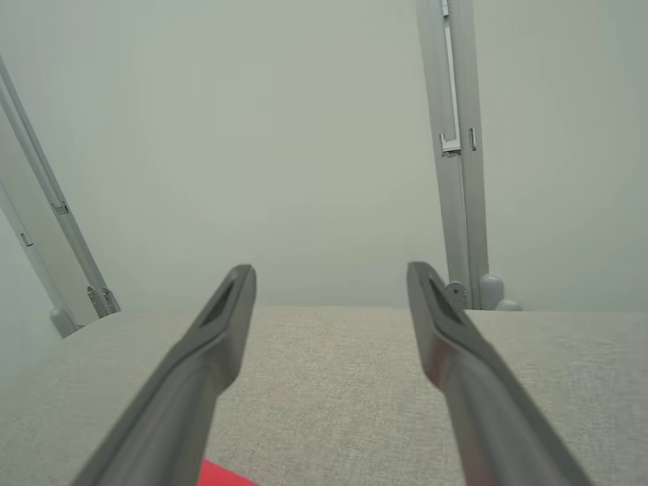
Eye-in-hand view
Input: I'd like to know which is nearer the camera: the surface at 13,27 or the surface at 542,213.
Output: The surface at 542,213.
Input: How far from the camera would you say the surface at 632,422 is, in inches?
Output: Roughly 9.5in.
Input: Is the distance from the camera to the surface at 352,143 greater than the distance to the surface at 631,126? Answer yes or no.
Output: Yes.
